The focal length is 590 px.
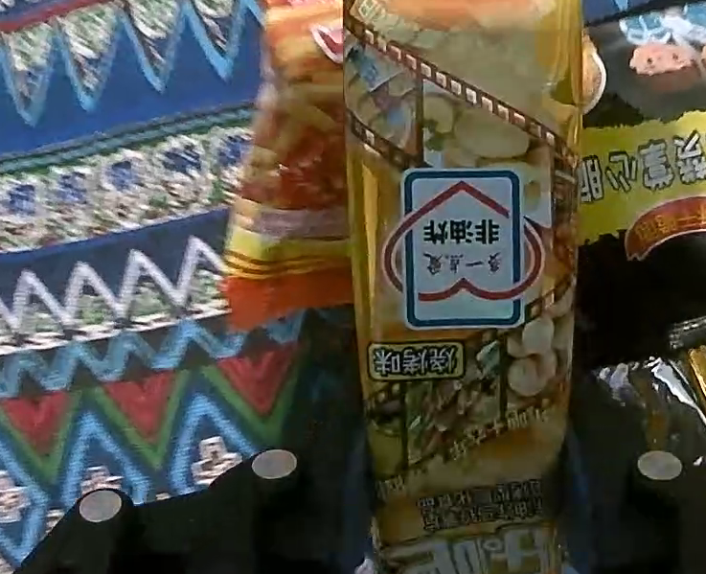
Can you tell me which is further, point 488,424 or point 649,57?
point 649,57

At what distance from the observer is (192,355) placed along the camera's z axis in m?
0.168

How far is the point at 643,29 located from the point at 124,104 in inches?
6.39

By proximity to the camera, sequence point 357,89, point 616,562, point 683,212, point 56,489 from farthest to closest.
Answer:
point 56,489, point 683,212, point 357,89, point 616,562

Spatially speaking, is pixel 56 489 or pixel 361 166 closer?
pixel 361 166

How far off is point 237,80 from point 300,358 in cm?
8.8

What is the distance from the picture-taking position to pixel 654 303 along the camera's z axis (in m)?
0.134

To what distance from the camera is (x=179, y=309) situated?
6.68 inches

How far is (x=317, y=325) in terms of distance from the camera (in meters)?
0.173

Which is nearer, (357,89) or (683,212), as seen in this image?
(357,89)

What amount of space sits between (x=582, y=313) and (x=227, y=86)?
12.6 cm

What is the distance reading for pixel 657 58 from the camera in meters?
0.137

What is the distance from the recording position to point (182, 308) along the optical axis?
0.170 m

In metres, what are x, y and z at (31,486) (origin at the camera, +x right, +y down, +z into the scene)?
(-0.100, 0.063, 0.153)

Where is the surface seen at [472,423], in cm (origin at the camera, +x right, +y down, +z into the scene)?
(1.9, 2.2, 9.2)

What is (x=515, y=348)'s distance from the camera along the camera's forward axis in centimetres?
9.0

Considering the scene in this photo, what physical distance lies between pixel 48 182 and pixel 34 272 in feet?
0.095

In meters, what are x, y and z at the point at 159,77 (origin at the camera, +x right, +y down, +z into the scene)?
(-0.065, -0.064, 0.175)

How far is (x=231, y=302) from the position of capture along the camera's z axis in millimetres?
142

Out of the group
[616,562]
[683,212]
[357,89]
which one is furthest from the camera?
[683,212]

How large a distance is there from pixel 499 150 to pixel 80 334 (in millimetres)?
137

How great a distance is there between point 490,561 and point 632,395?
0.267 feet

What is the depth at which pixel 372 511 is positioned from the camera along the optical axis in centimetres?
9.4
